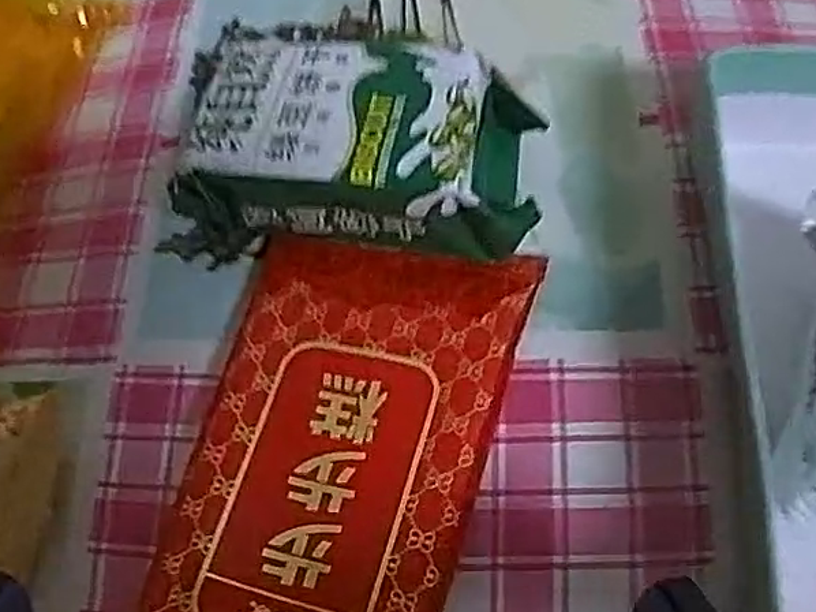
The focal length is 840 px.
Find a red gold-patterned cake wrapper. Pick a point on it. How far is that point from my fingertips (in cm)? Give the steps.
Where the fingertips would meet: pixel (331, 578), depth ≈ 12.9 cm
Red gold-patterned cake wrapper: pixel (298, 582), depth ≈ 14.2 cm
Ahead = object depth − fingertip depth = 14.2 − 12.9 = 1.3 cm
Right of the fingertips ≈ -0.6 cm
Down from the fingertips ≈ 0.4 cm
Distance = √(ahead² + right² + down²) = √(1.3² + (-0.6)² + 0.4²) = 1.5 cm
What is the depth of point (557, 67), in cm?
19.2
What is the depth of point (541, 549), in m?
0.146
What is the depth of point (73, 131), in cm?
21.4
